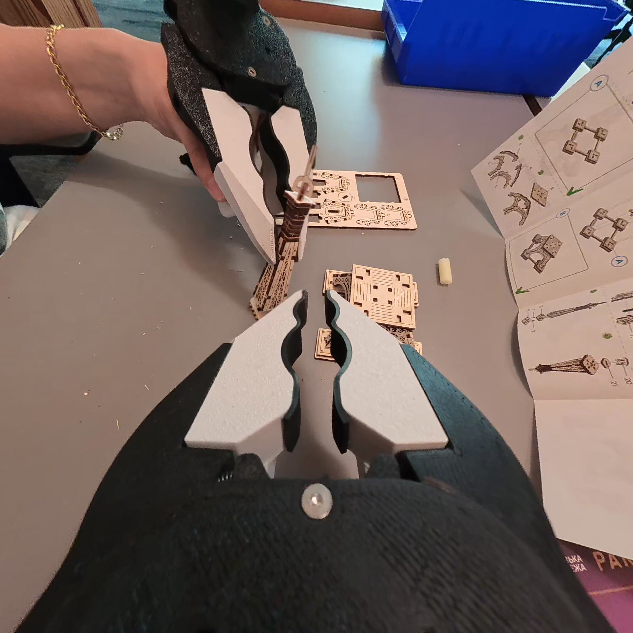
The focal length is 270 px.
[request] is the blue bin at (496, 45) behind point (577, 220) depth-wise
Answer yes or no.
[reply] Yes.
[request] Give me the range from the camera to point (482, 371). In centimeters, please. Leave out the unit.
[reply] 21.1
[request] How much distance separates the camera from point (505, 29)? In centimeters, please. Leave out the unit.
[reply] 36.8
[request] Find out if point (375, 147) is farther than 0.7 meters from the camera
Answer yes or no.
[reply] No.
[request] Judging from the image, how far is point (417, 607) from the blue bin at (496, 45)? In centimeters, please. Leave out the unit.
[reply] 60.7
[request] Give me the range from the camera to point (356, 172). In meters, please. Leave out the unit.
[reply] 0.313
